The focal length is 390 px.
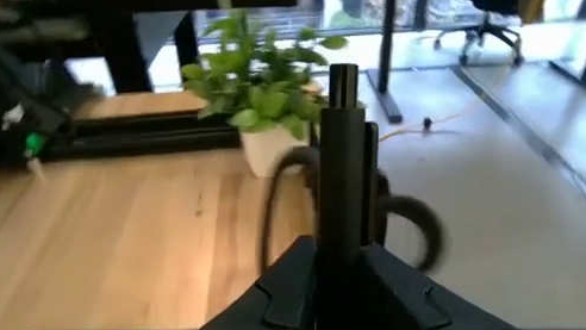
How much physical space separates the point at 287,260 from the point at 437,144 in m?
2.18

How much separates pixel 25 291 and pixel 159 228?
0.12m

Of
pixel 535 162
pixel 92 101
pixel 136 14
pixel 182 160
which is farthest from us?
pixel 535 162

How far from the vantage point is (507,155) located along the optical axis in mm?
1996

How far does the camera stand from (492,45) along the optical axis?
321.7 cm

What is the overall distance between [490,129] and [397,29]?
4.794 ft

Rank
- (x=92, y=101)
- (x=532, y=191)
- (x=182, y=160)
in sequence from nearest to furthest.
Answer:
(x=182, y=160)
(x=92, y=101)
(x=532, y=191)

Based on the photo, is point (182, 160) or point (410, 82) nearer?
point (182, 160)

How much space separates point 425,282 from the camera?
0.07m

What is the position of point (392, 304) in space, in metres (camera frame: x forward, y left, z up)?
(0.069, -0.018, -0.026)

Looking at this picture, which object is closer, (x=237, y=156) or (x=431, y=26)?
(x=237, y=156)

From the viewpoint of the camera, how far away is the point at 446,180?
1.86 meters

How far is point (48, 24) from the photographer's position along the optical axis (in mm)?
708

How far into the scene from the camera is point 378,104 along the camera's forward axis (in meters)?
2.53

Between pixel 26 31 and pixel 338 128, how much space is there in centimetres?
81.0

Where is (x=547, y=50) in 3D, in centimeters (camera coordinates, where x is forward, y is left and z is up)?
(298.5, -197.3, 88.6)

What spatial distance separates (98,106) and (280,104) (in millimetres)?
352

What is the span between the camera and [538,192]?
1747 millimetres

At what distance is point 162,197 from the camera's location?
404 mm

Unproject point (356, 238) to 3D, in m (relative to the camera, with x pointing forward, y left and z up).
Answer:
(0.090, -0.015, -0.017)

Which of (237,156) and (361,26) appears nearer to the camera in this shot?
(237,156)

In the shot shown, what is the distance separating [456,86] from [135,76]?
241.8 centimetres

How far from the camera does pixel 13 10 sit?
71.2 cm
